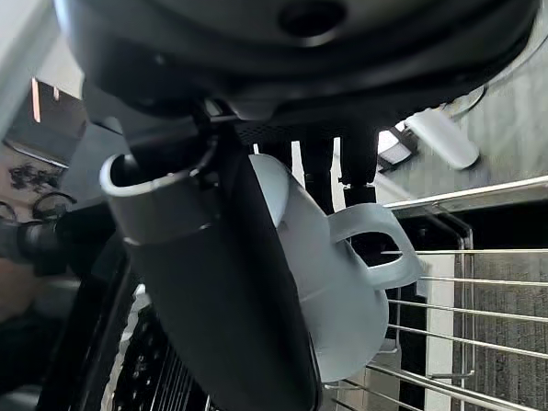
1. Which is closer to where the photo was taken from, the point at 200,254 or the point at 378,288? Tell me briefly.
The point at 200,254 is in front.
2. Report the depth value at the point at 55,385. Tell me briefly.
About 19.0 cm from the camera.
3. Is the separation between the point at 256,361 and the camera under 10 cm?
yes
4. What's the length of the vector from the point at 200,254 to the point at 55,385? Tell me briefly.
Just about 21.2 cm.
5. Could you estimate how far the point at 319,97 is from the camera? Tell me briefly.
5.6 cm or so.
